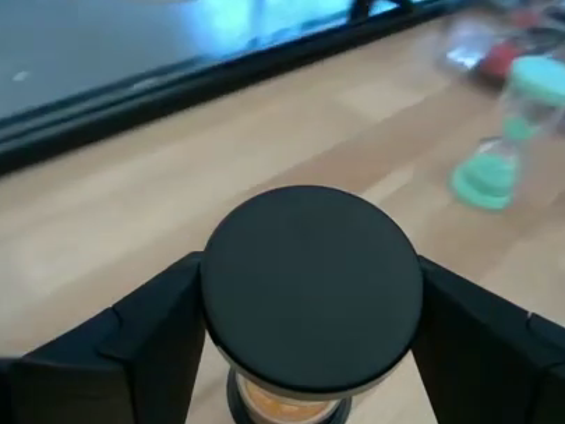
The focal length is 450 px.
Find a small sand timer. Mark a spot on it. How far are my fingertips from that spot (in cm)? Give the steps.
Where the fingertips would meet: pixel (302, 273), depth ≈ 11.0 cm
Small sand timer: pixel (550, 85), depth ≈ 25.8 cm
Ahead = object depth - fingertip depth = 25.8 - 11.0 = 14.8 cm
Right of the fingertips ≈ 15.7 cm
Down from the fingertips ≈ -8.2 cm
Total distance = √(ahead² + right² + down²) = √(14.8² + 15.7² + (-8.2)²) = 23.1 cm
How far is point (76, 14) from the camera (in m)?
2.288
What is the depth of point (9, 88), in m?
1.783
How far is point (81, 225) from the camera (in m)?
0.269
